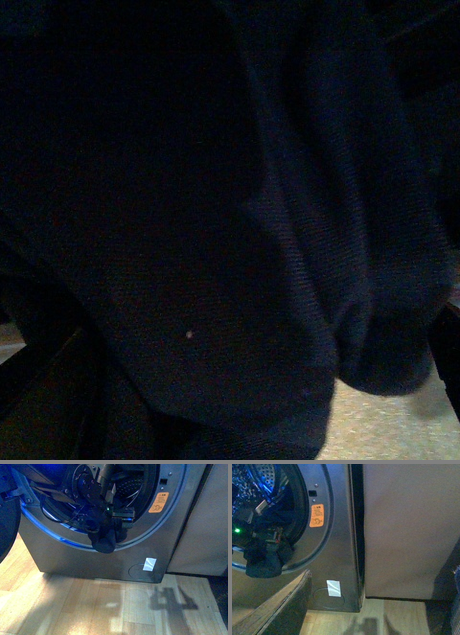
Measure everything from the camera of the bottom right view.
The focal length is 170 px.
Input: Work out how far the gripper fingertips are from the washing machine at (x=337, y=535).
Output: About 36.7 cm straight-line.
